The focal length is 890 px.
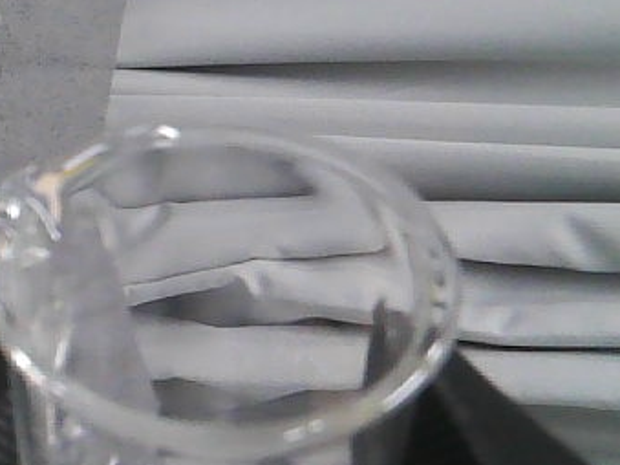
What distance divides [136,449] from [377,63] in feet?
2.10

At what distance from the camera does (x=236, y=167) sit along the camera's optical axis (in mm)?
138

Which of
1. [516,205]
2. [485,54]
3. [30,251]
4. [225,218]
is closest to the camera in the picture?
[30,251]

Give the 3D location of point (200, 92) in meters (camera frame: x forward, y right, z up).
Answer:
(0.681, -0.084, 0.108)

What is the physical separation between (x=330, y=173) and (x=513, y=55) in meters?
0.56

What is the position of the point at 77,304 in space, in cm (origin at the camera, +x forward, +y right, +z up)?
(9.7, -2.5, -0.8)

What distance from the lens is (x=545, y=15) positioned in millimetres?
660

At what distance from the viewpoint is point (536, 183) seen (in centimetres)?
63.0

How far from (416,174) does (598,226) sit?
0.12 m

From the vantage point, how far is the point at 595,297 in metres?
0.62

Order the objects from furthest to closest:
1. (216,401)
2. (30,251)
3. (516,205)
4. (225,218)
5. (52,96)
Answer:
(516,205), (52,96), (225,218), (216,401), (30,251)

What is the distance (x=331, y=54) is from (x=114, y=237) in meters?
0.58

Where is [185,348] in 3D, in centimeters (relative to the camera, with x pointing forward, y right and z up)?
(11.6, -1.6, -1.5)

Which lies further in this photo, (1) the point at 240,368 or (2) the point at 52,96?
(2) the point at 52,96

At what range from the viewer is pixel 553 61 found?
2.232ft

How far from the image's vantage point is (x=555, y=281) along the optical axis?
0.63 meters

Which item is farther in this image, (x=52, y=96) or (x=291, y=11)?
(x=291, y=11)

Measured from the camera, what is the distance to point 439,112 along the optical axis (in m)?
0.64

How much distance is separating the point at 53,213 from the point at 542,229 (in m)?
0.55

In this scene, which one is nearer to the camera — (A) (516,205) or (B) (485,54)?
(A) (516,205)

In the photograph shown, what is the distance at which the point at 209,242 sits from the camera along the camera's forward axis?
0.13 metres

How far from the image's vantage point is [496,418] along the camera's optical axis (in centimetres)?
9.3

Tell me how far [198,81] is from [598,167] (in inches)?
11.64
